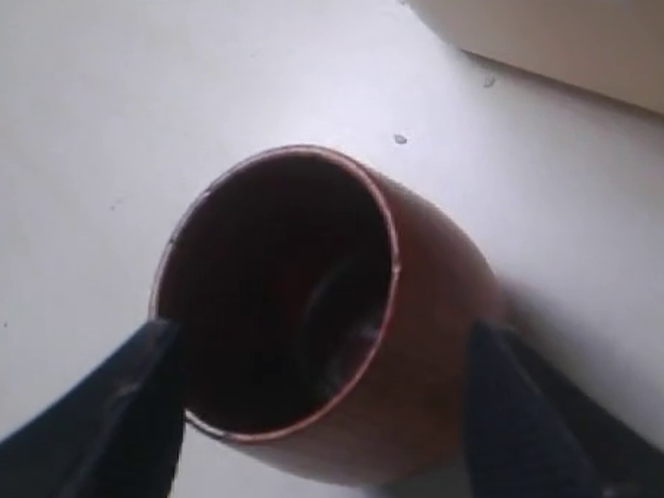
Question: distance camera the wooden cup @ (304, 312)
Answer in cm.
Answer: 21.4

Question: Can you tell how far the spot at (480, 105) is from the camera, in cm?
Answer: 23.0

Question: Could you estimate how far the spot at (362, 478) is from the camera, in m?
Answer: 0.166

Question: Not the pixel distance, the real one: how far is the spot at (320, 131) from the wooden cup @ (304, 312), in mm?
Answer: 79

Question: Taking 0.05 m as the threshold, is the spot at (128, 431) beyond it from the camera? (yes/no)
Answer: yes

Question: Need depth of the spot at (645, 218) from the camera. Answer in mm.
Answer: 193

